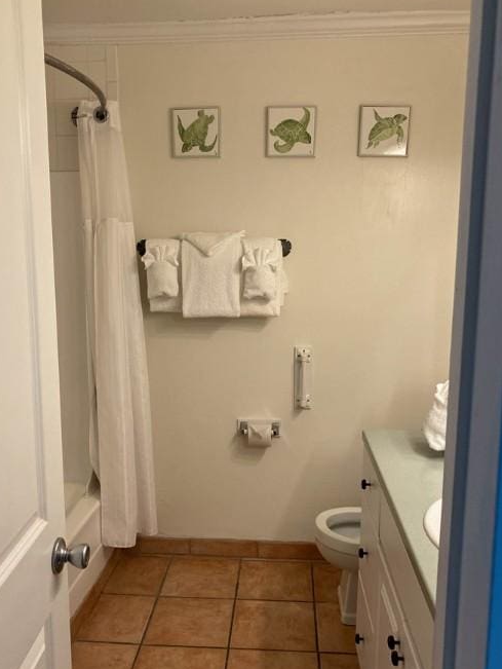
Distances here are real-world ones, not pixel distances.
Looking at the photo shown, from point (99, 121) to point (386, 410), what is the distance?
177cm

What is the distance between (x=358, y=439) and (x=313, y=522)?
0.46 m

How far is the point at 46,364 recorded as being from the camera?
1.05 meters

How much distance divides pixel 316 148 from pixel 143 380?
1254mm

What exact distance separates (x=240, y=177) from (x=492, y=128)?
2.22m

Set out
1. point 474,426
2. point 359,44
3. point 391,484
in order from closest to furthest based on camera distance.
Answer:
point 474,426, point 391,484, point 359,44

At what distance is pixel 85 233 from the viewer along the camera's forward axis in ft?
8.12

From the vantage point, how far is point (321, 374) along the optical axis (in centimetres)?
273

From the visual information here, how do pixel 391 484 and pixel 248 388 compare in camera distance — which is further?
pixel 248 388

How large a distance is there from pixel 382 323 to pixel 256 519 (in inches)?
43.9

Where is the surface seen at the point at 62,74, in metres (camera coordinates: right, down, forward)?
(-0.82, -1.13, 2.60)

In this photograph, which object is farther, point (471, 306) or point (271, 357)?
point (271, 357)

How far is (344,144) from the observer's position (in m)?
2.59

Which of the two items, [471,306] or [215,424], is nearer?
[471,306]

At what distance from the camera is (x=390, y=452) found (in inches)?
74.2

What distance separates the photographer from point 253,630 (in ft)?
7.60

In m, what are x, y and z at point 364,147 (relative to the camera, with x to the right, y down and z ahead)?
(0.49, -0.80, 2.57)

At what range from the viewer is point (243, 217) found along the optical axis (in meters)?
2.66

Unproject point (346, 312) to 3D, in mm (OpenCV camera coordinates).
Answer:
(429, -96, 2685)

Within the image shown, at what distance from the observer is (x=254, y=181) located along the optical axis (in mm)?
2633

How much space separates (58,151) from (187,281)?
82 centimetres

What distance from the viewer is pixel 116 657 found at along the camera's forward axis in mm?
2149

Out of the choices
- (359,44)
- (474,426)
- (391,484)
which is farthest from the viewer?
(359,44)
